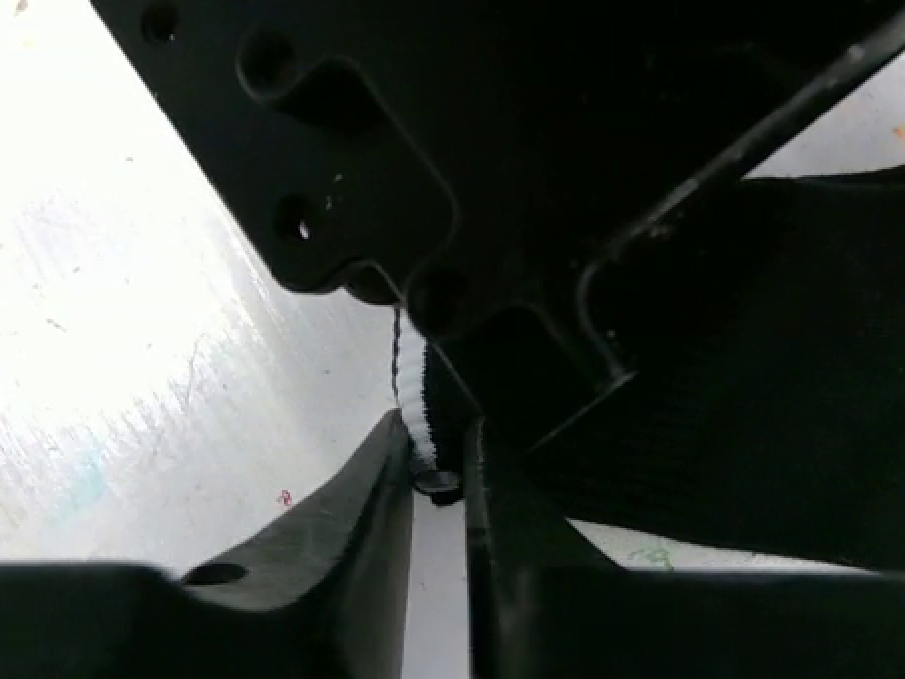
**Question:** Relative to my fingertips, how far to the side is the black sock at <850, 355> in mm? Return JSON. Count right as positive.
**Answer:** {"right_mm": 85}

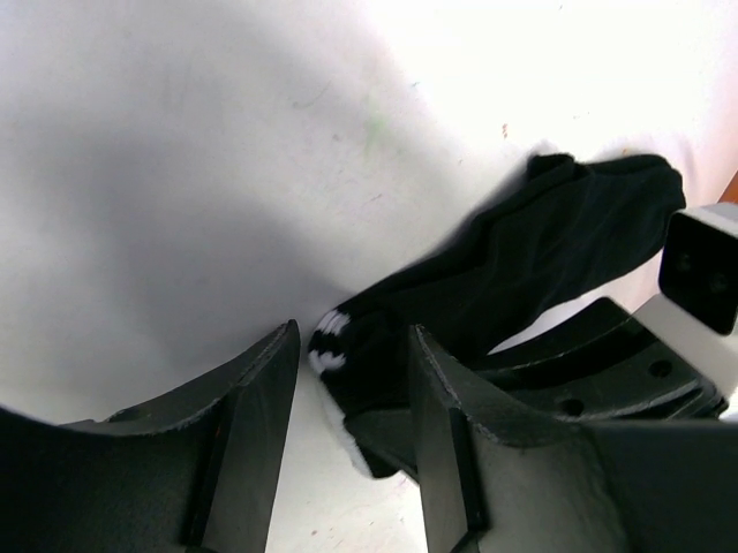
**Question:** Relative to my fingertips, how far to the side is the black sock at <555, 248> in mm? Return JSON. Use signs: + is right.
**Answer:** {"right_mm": 95}

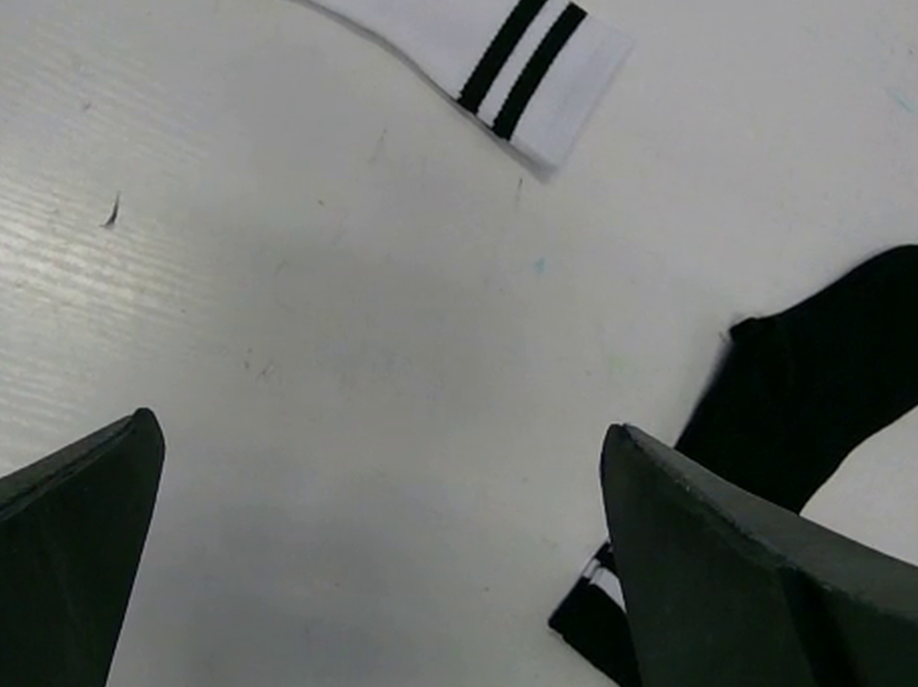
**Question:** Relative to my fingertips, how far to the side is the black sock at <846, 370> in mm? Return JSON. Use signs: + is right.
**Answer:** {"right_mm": 223}

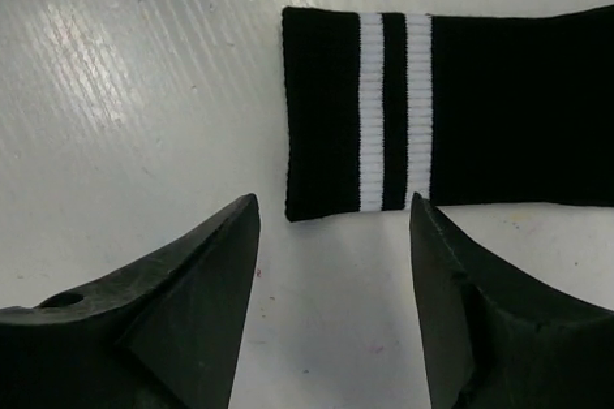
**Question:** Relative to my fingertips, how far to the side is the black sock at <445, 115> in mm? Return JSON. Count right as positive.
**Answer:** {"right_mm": 41}

